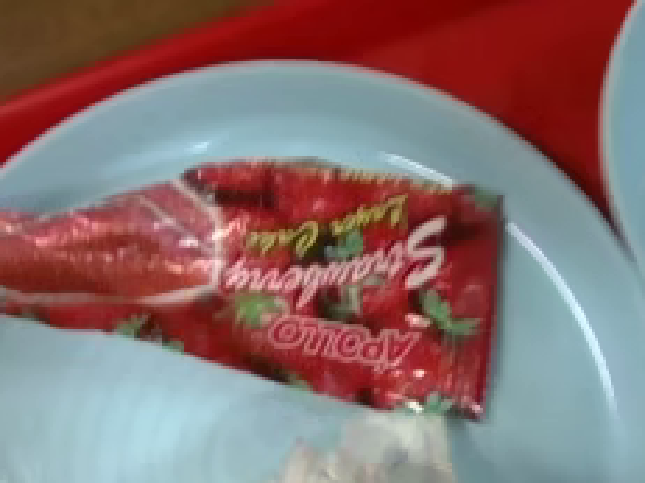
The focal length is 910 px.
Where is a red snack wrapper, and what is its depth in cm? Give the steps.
Pixel: (300, 269)
Opposite edges: (179, 351), (210, 166)
Apparent span = √((210 - 179)² + (351 - 166)²) = 188 px
Physical span ≈ 4.3 cm
Distance from the camera = focal length × physical span / apparent span = 910 × 4.3 / 188 = 20.8 cm
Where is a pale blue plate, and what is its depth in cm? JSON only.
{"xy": [51, 448], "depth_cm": 21.5}
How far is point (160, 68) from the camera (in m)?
0.224
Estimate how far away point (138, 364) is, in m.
0.218
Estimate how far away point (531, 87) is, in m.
0.232
